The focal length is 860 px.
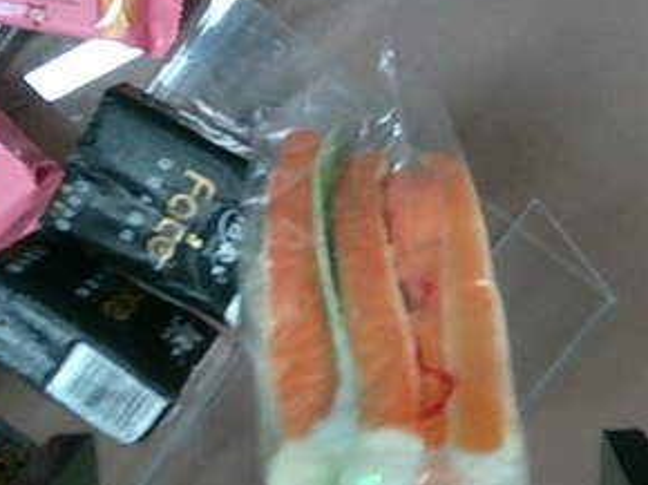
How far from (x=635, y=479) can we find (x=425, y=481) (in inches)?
1.83

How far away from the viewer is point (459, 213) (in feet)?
0.66

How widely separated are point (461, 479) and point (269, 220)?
0.274ft

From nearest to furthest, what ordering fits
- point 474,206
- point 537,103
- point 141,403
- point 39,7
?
point 474,206
point 141,403
point 39,7
point 537,103

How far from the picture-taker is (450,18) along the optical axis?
37.5 cm

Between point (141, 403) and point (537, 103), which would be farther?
point (537, 103)

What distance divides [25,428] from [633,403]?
0.29 m

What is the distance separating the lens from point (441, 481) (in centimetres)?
15.5

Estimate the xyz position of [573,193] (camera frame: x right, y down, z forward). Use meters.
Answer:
(0.114, -0.023, 0.387)

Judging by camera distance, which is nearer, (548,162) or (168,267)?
(168,267)

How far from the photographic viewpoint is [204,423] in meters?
0.43

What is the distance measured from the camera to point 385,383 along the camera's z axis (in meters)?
0.15

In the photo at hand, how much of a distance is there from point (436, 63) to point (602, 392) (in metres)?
0.17

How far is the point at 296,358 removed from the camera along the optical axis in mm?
163

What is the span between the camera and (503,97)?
0.38 m

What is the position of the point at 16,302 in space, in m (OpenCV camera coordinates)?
(-0.091, 0.017, 0.270)

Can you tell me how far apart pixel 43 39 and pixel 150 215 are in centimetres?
15.3

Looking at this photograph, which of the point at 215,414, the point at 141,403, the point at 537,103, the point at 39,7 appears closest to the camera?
the point at 141,403

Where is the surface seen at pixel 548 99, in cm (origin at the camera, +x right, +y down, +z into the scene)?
(10.2, -6.5, 37.8)

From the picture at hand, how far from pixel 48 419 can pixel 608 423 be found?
0.27 m

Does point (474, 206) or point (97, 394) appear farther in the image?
point (97, 394)

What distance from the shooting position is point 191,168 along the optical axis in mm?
282

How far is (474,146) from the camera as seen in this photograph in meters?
0.39
